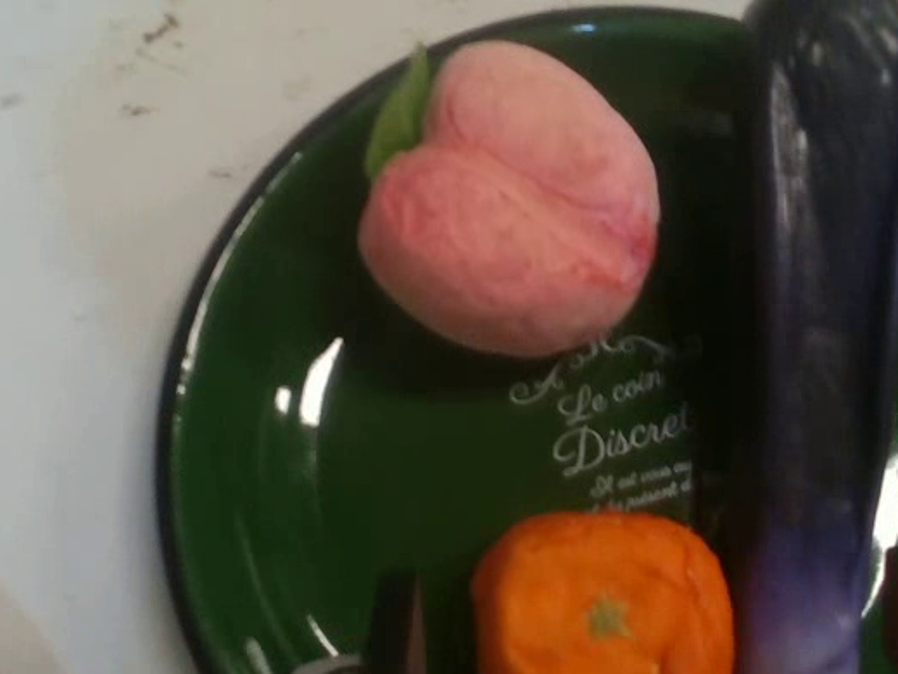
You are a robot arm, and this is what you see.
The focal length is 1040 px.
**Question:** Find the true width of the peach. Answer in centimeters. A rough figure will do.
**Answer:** 6cm.

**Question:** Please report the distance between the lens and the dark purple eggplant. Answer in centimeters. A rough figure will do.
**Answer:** 23cm.

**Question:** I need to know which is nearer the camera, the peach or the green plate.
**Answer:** The peach.

